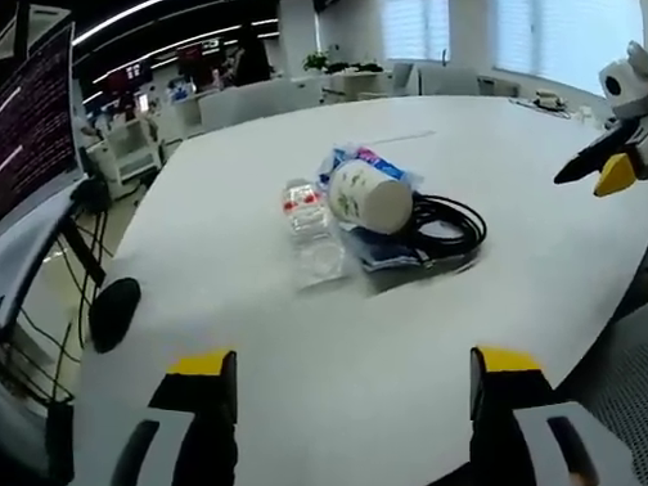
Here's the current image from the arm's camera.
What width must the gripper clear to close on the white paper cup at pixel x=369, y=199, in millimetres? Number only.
54
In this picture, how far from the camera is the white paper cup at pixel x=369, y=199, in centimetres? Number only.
24.3
